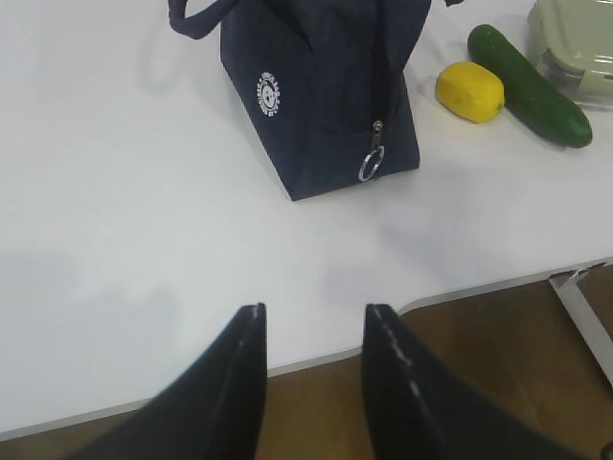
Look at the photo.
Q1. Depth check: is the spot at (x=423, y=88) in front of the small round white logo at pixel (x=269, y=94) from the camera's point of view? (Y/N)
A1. N

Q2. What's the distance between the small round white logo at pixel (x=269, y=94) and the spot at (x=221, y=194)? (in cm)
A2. The distance is about 8.9 centimetres.

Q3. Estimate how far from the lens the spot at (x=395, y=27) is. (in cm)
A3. About 29.4 centimetres.

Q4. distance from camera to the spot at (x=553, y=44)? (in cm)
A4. 42.8 centimetres from the camera.

